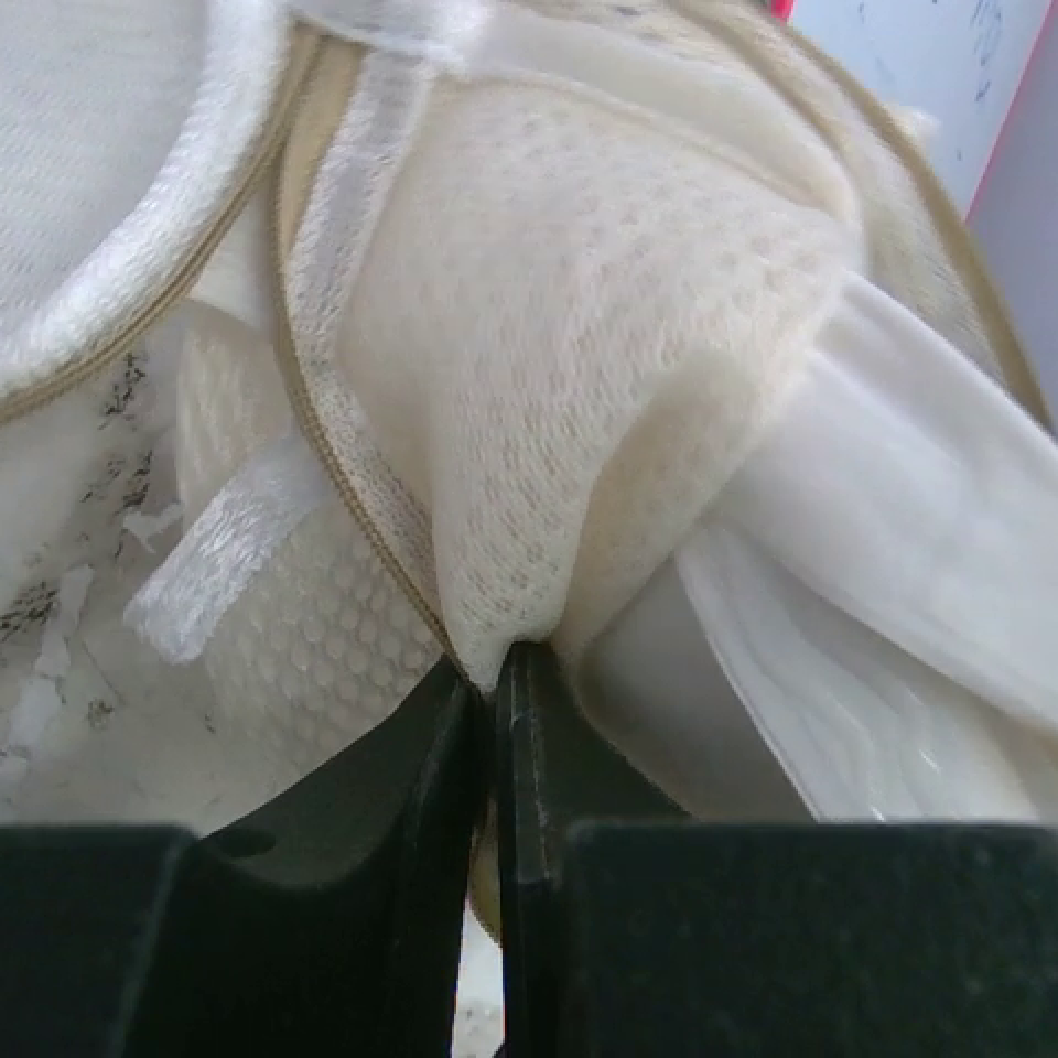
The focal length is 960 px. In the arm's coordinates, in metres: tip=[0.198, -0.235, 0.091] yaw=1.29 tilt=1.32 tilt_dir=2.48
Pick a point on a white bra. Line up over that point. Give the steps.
White bra: pixel (959, 574)
Going straight down, the gripper lands at: (490, 660)
Gap right in the image ≈ -0.013 m (as if seen from straight overhead; perspective puts the point's pixel right of the landing spot)
Gap up in the image ≈ 0.002 m
Image right, in the arm's axes = (cos(yaw), sin(yaw)) = (cos(1.29), sin(1.29)) = (0.277, 0.961)
Image up, in the arm's axes = (-sin(yaw), cos(yaw)) = (-0.961, 0.277)
Move = gap right * image right + gap up * image up = -0.013 * (0.277, 0.961) + 0.002 * (-0.961, 0.277) = (-0.006, -0.012) m
New position = tip + move = (0.198, -0.235) + (-0.006, -0.012) = (0.192, -0.247) m
Distance to move = sqrt((-0.006)^2 + (-0.012)^2) = 0.013 m
Lined up already (within 0.02 m)? 0.013 < 0.02, so yes
